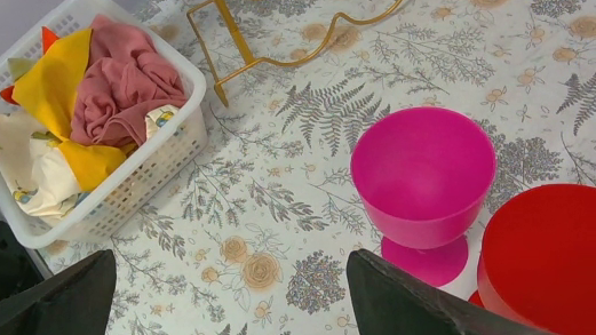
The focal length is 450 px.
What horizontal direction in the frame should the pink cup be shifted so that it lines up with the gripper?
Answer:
left
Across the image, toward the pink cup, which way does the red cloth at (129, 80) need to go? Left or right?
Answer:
right
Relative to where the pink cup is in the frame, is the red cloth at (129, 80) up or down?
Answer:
up
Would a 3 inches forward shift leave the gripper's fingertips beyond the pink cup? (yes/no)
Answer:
no
